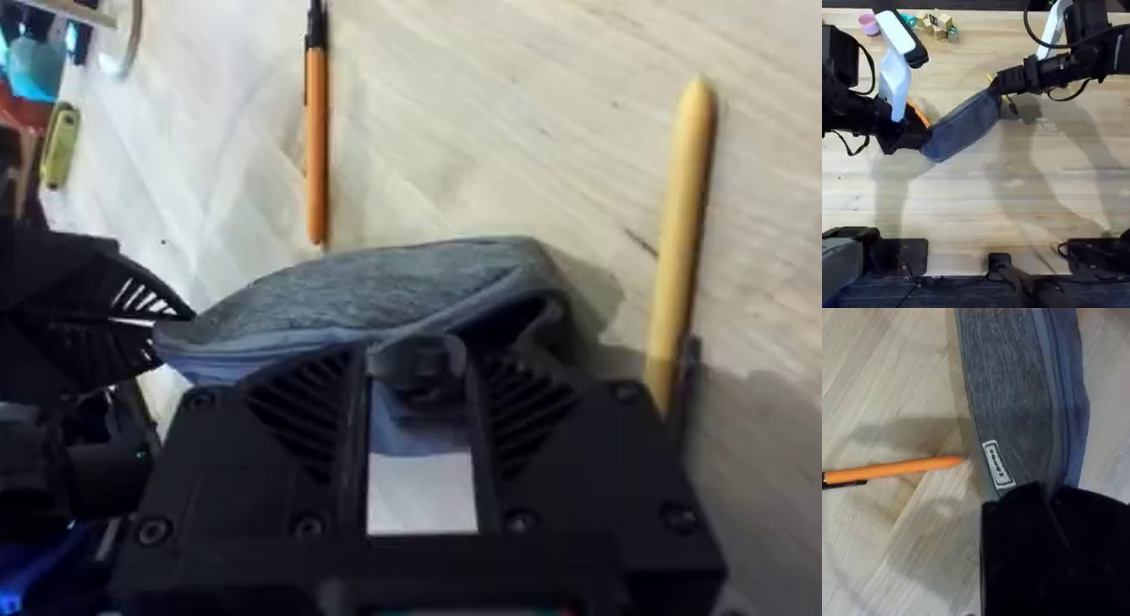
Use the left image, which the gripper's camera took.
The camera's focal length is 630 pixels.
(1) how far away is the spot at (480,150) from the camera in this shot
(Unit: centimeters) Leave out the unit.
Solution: 27.7
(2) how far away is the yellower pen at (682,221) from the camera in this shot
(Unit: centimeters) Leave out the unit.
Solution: 20.4
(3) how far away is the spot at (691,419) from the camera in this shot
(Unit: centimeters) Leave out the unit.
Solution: 20.8
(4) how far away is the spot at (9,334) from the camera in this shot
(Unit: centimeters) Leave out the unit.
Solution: 30.0
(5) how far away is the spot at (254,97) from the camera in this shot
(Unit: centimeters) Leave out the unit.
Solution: 42.9
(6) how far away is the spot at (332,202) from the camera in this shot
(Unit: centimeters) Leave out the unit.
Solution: 35.8
